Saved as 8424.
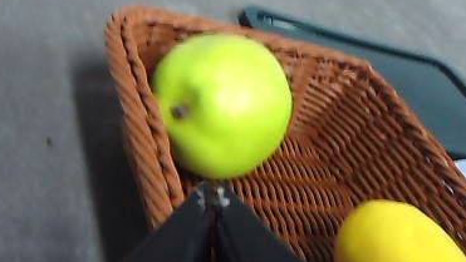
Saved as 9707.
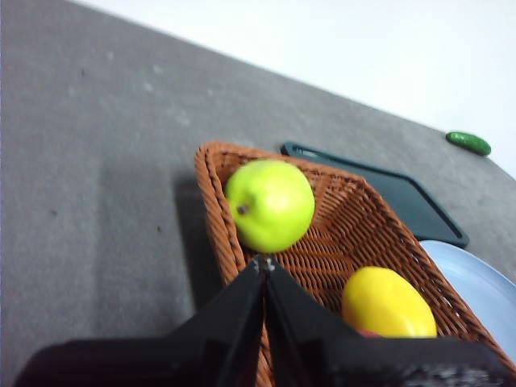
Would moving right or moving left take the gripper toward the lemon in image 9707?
right
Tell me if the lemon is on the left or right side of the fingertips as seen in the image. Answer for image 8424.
right
